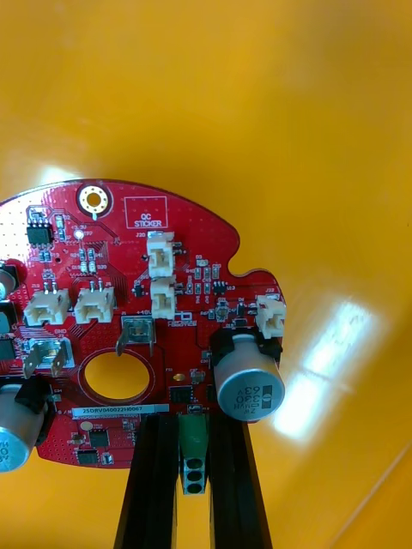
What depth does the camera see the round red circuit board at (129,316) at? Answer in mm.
91 mm.
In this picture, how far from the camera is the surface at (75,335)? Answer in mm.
91 mm.
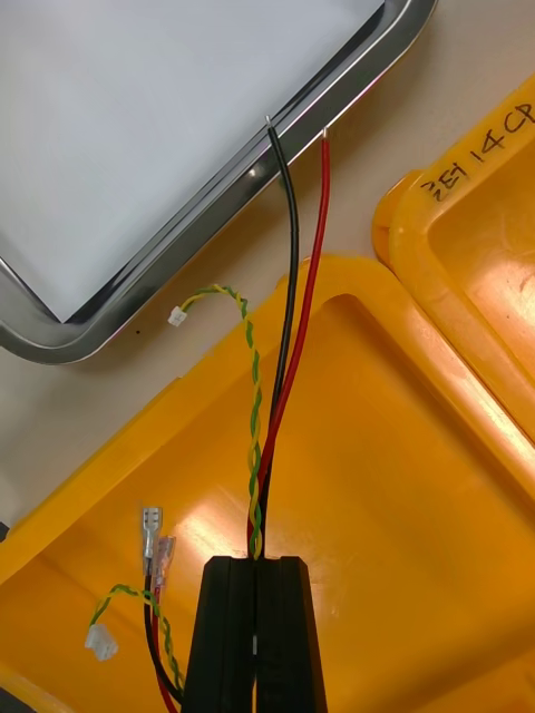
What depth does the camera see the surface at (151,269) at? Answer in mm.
203 mm.
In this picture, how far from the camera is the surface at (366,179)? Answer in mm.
213 mm.
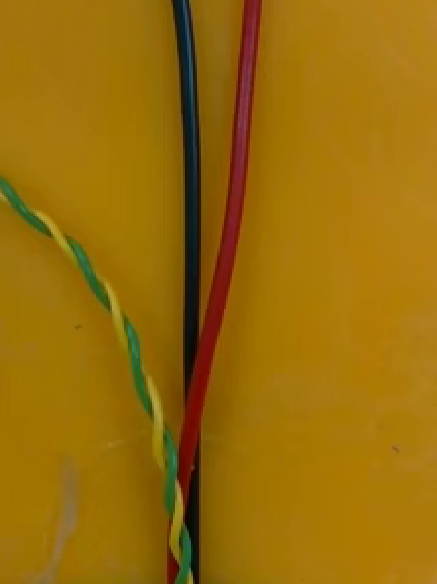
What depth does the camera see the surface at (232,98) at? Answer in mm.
87 mm.
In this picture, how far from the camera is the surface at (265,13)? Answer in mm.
85 mm.
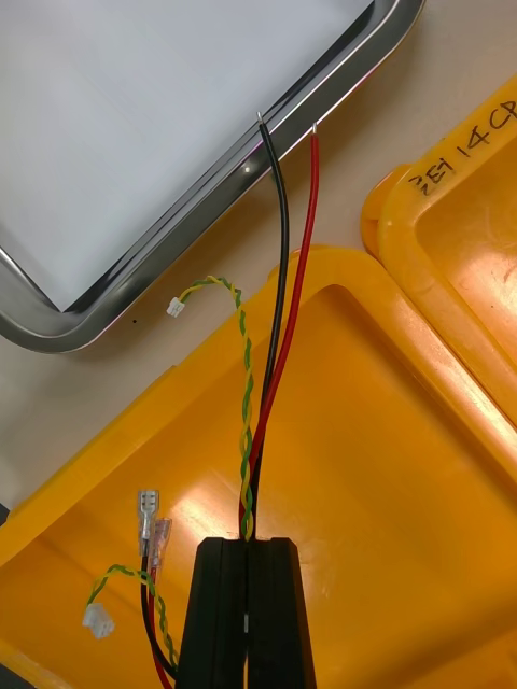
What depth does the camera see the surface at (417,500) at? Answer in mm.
275 mm.
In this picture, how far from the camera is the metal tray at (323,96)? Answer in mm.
175 mm.
